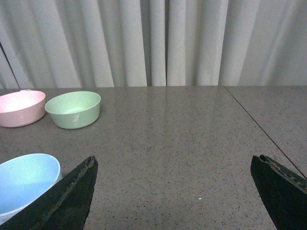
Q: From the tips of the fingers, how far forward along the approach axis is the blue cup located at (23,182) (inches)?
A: That'd be 3.2 inches.
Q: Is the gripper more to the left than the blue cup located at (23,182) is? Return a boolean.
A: false
